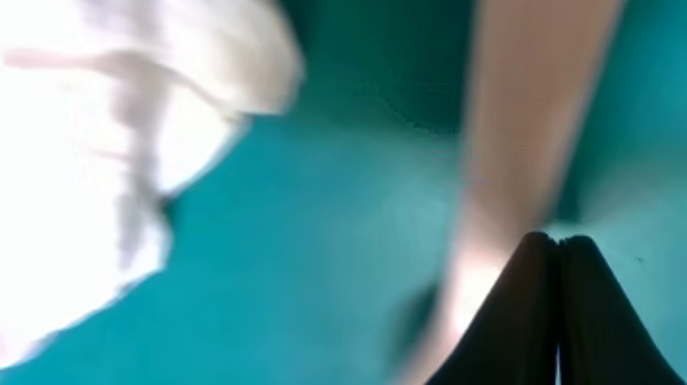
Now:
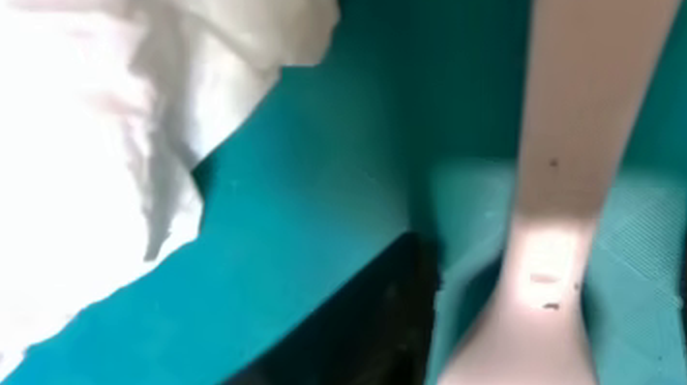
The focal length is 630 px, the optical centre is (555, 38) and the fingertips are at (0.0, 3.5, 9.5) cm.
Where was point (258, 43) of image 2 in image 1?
[224, 92]
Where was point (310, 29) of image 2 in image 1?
[271, 81]
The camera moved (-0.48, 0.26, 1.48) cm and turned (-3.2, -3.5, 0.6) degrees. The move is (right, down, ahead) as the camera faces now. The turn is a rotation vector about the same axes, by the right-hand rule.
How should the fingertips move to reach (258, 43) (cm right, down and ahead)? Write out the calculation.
Same point in image 1: (224, 92)
Lens distortion: small
Without the rotation = (224, 92) rotated by (3.2, 3.5, -0.6) degrees = (273, 59)
Parallax in y = 59 - 43 = 16 px
Pixels from centre = 59 - 38 = 21 px
Depth = (focal length * move down - pixels from centre * move ahead) / parallax = (630 * 0.26 - 21 * 1.48) / 16 = (163.8 - 31.08) / 16 = 132.72 / 16 = 8.3 cm
Right of the camera = (x - centre x) * depth / focal length = (258 - 555) * 8.3 / 630 = -3.9 cm
Down from the camera = (y - centre y) * depth / focal length = (43 - 38) * 8.3 / 630 = 0.1 cm
From the fingertips = (right, down, depth) - fingertips = (-3.9, 0.1, 8.3) - (0.0, 3.5, 9.5) = (-3.9, -3.4, -1.2) cm
If I closed now, would that point be between the fingertips? no
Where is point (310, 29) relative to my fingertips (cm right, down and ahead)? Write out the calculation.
Same point in image 1: (271, 81)
Lens distortion: small
Without the rotation = (271, 81) rotated by (3.2, 3.5, -0.6) degrees = (317, 48)
Parallax in y = 48 - 29 = 19 px
Pixels from centre = 48 - 38 = 10 px
Depth = (focal length * move down - pixels from centre * move ahead) / parallax = (630 * 0.26 - 10 * 1.48) / 19 = (163.8 - 14.8) / 19 = 149 / 19 = 7.8 cm
Right of the camera = (x - centre x) * depth / focal length = (310 - 555) * 7.8 / 630 = -3.0 cm
Down from the camera = (y - centre y) * depth / focal length = (29 - 38) * 7.8 / 630 = -0.1 cm
From the fingertips = (right, down, depth) - fingertips = (-3.0, -0.1, 7.8) - (0.0, 3.5, 9.5) = (-3.0, -3.6, -1.7) cm
If I closed now, would that point be between the fingertips? no
